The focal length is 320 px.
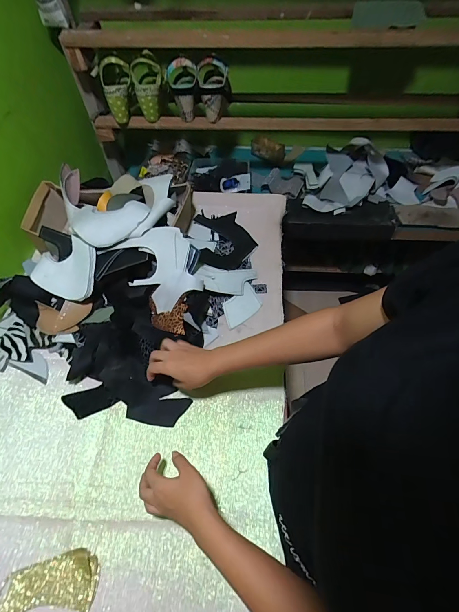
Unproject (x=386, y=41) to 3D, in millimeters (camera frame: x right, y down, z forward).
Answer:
(373, -631, 753)

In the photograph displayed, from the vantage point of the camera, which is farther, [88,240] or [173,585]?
[88,240]

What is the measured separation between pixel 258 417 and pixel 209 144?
1143 millimetres

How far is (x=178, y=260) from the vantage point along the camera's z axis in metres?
0.64

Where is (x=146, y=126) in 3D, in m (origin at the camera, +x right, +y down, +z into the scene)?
(-0.241, -0.518, 0.915)

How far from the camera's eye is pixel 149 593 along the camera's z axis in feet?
1.47

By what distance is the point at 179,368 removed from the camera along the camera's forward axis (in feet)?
1.70

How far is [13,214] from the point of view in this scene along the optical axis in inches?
28.56

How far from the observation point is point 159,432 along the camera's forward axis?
0.56 metres

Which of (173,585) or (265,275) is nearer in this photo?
(173,585)

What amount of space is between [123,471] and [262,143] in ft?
3.94

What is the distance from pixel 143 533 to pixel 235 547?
208mm

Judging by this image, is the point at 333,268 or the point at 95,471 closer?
the point at 95,471

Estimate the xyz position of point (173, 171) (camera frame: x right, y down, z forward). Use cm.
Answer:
(-19.0, -46.0, 107.9)

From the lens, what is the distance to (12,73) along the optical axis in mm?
703

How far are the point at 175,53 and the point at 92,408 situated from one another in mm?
851

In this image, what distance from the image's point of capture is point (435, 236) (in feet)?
3.42

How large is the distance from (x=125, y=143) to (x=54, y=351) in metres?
0.98

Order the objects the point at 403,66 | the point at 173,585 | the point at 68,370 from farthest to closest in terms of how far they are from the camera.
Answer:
the point at 403,66, the point at 68,370, the point at 173,585

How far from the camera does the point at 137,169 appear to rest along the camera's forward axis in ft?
3.92

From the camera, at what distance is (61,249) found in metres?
0.66

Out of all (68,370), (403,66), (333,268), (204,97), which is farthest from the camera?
(333,268)

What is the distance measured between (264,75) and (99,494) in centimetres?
121.3
